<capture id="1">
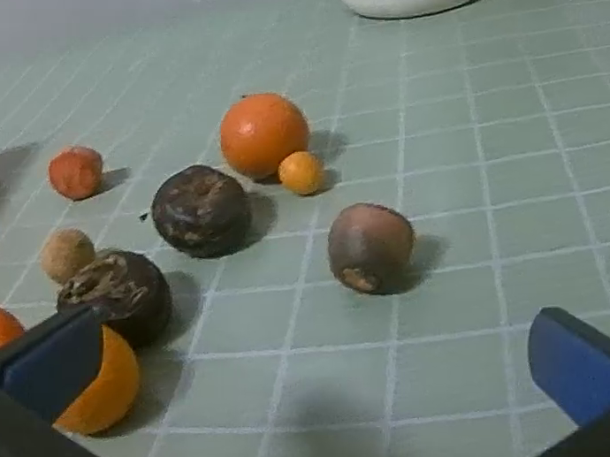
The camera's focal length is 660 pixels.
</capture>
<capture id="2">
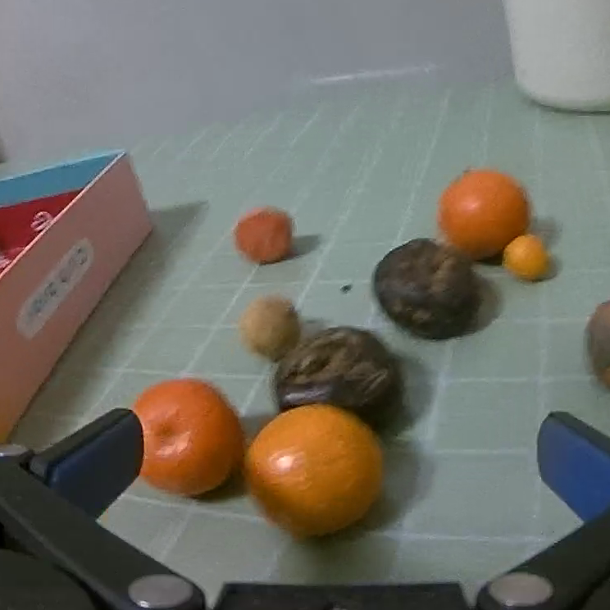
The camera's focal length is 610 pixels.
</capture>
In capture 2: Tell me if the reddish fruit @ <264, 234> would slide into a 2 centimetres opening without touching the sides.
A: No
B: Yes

A

